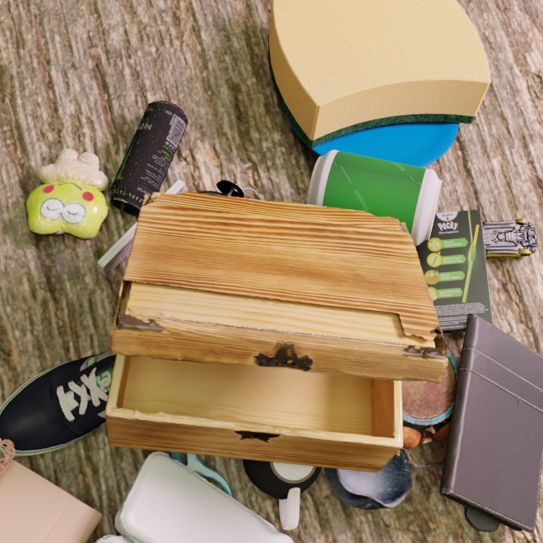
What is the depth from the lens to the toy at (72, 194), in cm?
87.4
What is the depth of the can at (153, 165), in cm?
89.7
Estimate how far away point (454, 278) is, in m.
0.92
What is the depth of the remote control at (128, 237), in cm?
87.6
